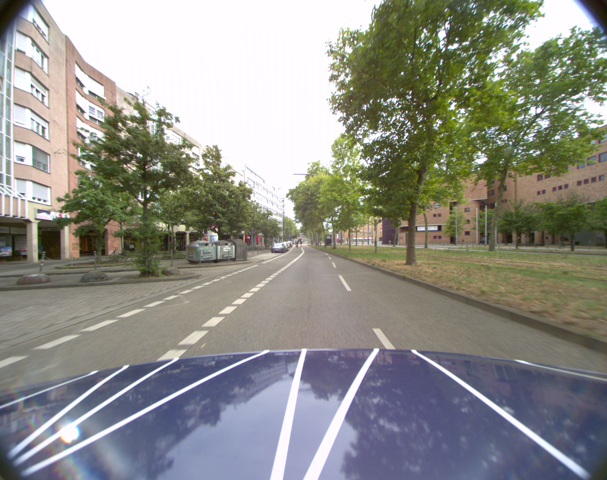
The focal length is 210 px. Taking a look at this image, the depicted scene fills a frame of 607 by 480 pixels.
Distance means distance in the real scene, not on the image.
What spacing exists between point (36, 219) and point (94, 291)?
1549 centimetres

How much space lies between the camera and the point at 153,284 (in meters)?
8.73

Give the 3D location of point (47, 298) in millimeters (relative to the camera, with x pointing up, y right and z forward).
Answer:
(-1805, -8260, 6845)

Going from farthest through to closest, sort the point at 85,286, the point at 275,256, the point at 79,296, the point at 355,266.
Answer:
the point at 275,256, the point at 355,266, the point at 85,286, the point at 79,296

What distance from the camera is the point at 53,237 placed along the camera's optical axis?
70.6ft

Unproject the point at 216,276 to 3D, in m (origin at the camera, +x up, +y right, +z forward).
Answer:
(-1.79, -4.63, 11.23)

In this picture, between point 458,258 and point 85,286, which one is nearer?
point 85,286

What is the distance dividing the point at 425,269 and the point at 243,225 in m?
13.2

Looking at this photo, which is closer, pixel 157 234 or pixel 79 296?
pixel 79 296

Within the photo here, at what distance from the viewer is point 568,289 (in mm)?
6072

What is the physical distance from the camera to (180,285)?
8.92m

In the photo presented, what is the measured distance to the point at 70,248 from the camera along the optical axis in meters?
20.0

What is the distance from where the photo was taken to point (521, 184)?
53530 mm

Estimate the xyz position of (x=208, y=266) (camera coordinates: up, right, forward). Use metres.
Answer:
(-1.64, -6.58, 14.63)

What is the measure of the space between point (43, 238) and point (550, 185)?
3267 inches

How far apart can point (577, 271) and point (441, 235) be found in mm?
60725

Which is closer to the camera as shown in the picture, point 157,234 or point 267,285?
point 267,285

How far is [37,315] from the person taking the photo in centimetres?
534

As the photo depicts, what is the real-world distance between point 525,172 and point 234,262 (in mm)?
28349

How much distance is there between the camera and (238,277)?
10.7m

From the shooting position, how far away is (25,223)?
15.8m

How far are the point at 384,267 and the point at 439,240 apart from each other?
6316 centimetres

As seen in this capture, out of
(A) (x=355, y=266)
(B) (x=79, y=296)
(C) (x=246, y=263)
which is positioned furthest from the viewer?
(C) (x=246, y=263)
